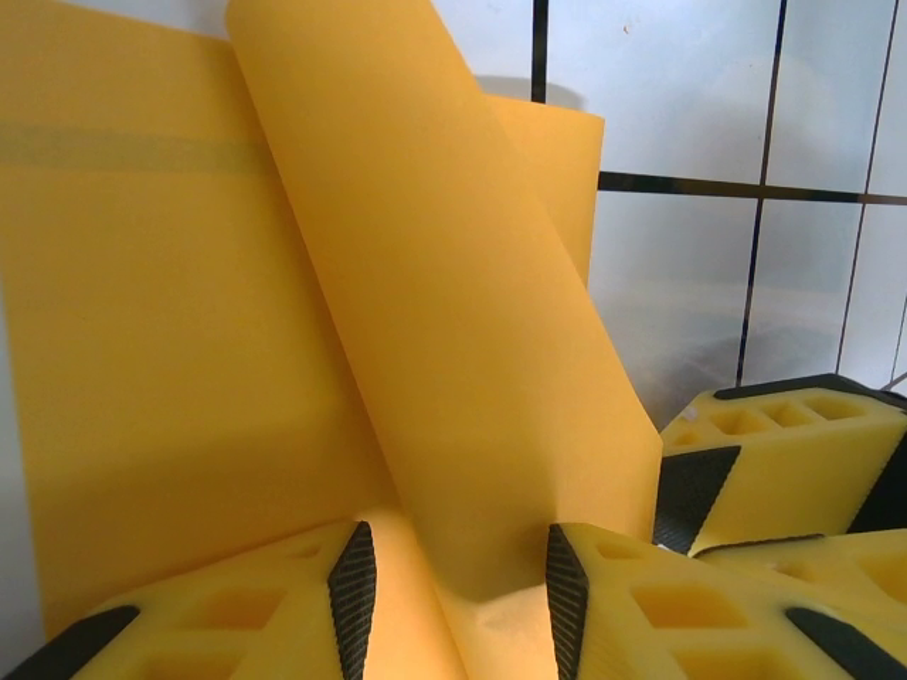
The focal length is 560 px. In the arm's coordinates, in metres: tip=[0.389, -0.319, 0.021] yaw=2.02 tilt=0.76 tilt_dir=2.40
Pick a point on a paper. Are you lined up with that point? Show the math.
Paper: at (170, 354)
Where the gripper would land if lowered vertically: (459, 547)
Error right in the picture: about -0.038 m
Error up in the picture: about 0.036 m
Picture right, in the arm's axes = (cos(yaw), sin(yaw)) = (cos(2.02), sin(2.02)) = (-0.434, 0.901)
Picture up, in the arm's axes = (-sin(yaw), cos(yaw)) = (-0.901, -0.434)
Move = error right * picture right + error up * picture up = -0.038 * (-0.434, 0.901) + 0.036 * (-0.901, -0.434) = (-0.016, -0.050) m
Target = tip + move = (0.389, -0.319) + (-0.016, -0.050) = (0.373, -0.369) m
Length of the move = sqrt((-0.016)^2 + (-0.050)^2) = 0.052 m
Lined up (within 0.02 m)? 0.052 >= 0.02, so no
